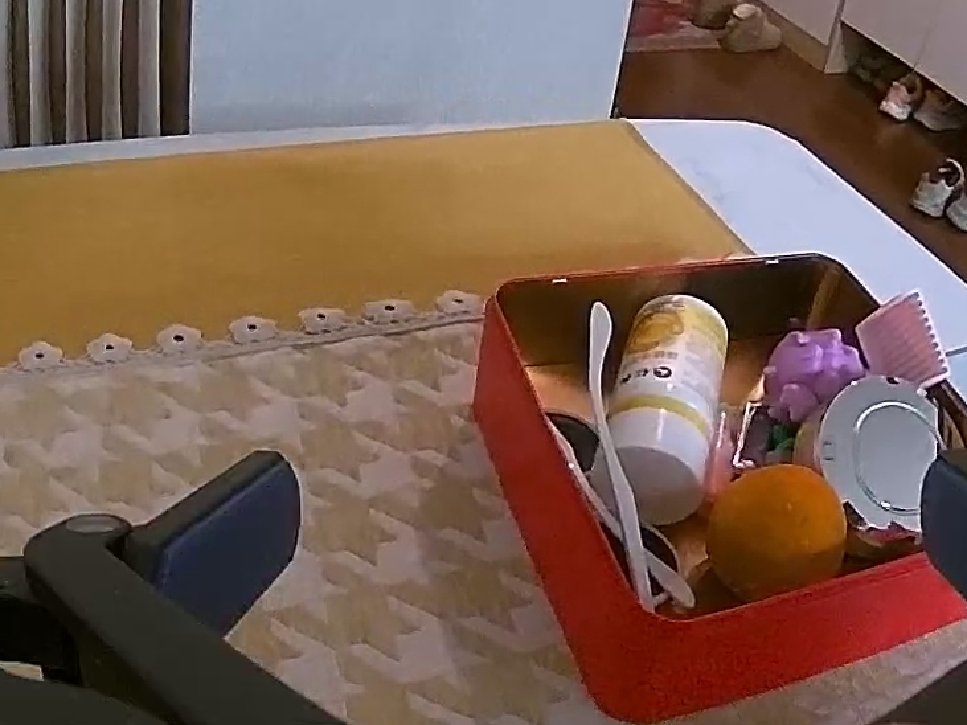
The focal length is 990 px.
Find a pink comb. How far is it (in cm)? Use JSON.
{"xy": [897, 336], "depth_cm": 43.6}
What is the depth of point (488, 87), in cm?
147.0
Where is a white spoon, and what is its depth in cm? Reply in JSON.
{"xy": [603, 324], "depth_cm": 39.4}
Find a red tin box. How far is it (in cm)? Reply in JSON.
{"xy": [647, 664], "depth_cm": 29.9}
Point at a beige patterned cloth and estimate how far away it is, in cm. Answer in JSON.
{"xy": [412, 617], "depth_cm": 34.3}
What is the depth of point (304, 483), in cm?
38.6
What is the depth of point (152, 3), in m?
1.021
